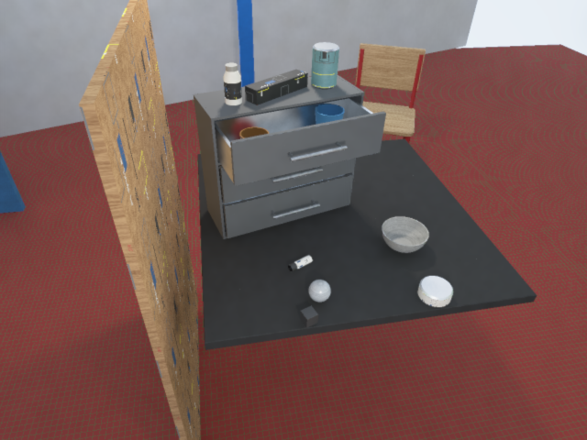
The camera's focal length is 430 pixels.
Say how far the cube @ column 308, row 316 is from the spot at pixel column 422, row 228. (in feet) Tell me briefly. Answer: Roughly 1.6 feet in a straight line.
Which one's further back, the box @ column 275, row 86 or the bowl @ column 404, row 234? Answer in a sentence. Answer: The bowl is farther.
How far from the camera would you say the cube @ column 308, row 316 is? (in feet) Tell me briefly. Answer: 3.4 feet from the camera.
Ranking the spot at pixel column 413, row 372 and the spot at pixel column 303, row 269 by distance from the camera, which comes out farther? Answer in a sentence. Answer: The spot at pixel column 413, row 372 lies farther out.
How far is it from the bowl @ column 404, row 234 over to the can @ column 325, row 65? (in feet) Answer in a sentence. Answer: I get 1.8 feet.
